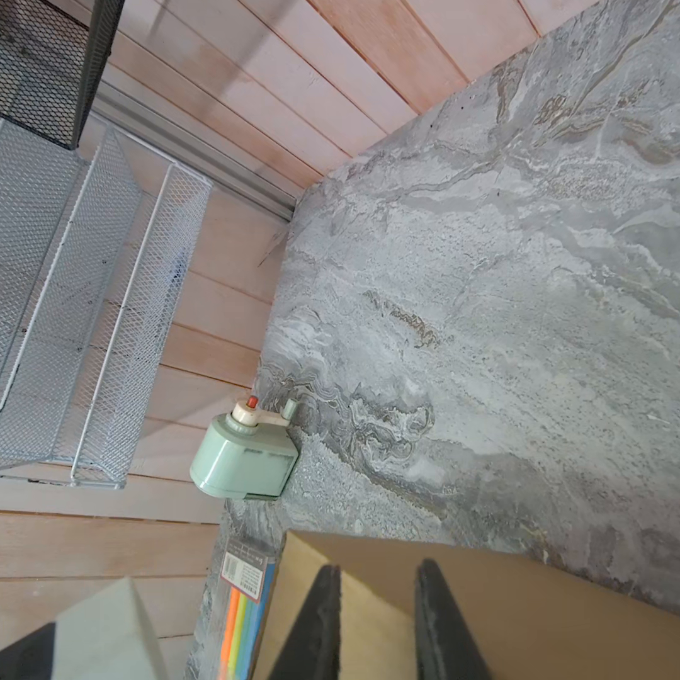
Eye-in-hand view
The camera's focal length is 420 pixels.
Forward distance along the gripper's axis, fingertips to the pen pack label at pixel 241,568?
226mm forward.
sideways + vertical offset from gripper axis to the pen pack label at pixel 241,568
Go 133mm left and 294mm down.
